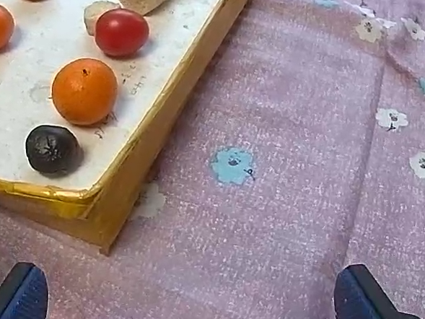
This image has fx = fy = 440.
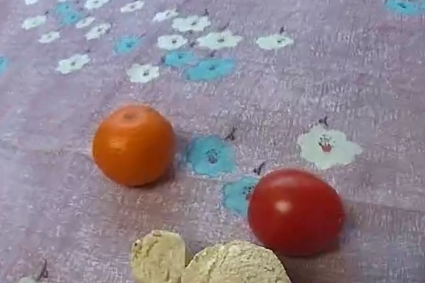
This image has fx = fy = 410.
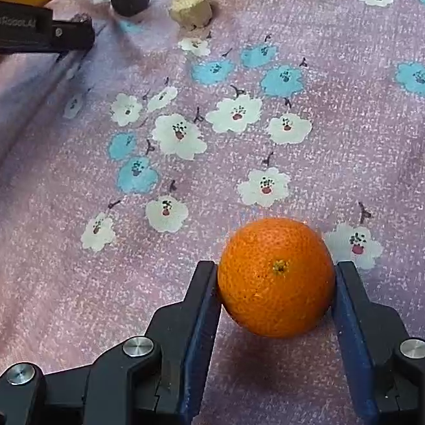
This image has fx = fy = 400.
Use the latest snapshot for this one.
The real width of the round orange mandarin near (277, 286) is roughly 0.033 m.
